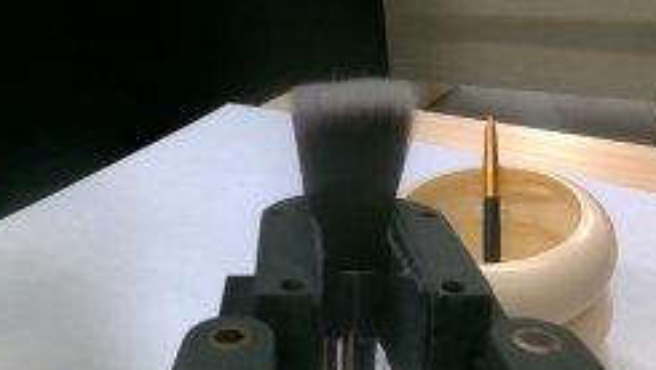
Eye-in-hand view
Q1. Is the makeup brush at pixel (346,293) or is the thin brush at pixel (491,202) the farther one from the camera?
A1. the thin brush

Q2. What distance separates the thin brush at pixel (491,202) from the point at (528,138)? I need it in cm.
A2. approx. 30.7 cm

Q3. Could you tell me how far apart the makeup brush at pixel (346,293) and the point at (92,100) really are? I need it in cm.
A3. approx. 140.2 cm

